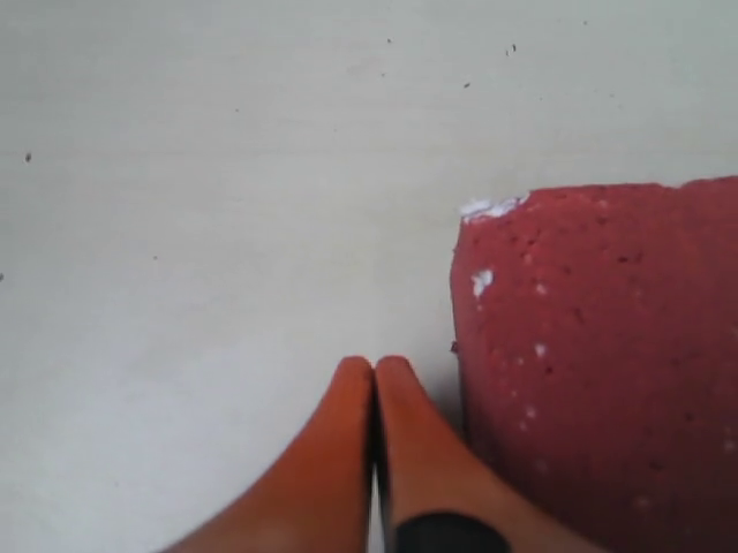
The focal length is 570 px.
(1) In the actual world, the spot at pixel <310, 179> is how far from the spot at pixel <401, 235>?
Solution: 0.034 meters
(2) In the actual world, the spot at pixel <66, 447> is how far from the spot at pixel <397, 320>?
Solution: 0.093 meters
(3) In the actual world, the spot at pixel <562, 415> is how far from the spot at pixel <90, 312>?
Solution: 0.130 meters
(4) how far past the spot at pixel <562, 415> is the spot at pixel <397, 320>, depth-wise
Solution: 0.059 meters
